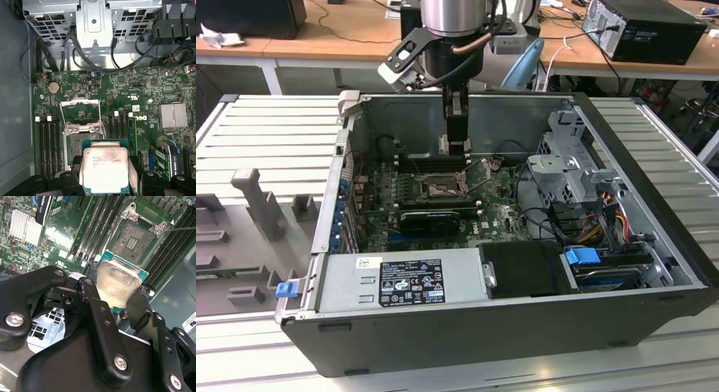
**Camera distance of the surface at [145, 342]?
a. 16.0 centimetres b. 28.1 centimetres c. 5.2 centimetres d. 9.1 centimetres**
d

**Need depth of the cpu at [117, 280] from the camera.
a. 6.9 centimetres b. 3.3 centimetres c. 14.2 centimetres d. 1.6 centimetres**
c

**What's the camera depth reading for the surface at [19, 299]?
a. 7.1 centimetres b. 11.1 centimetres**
a

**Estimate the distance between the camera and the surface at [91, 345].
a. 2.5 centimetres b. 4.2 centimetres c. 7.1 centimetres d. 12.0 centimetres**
c

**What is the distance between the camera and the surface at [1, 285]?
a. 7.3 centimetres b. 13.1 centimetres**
a

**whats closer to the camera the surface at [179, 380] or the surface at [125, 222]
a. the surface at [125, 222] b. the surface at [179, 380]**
b

